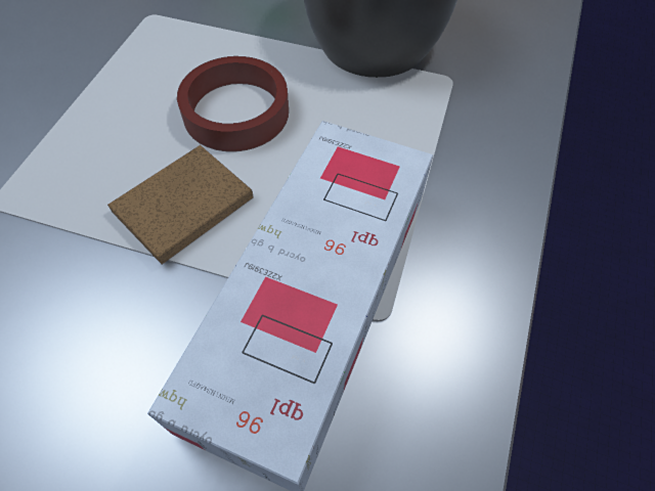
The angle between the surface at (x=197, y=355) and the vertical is 90 degrees.
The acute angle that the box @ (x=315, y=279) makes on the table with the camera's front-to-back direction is 22 degrees.
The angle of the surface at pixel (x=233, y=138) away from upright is 0 degrees.
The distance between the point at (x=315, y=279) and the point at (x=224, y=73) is 25.2 centimetres.
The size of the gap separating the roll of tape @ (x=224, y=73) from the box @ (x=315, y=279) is 5.3 centimetres.
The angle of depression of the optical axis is 58 degrees.
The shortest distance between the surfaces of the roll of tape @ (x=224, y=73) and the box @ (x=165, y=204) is 0.8 centimetres.
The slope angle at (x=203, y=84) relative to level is 90 degrees.
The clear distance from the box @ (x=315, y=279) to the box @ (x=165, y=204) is 3.7 centimetres.
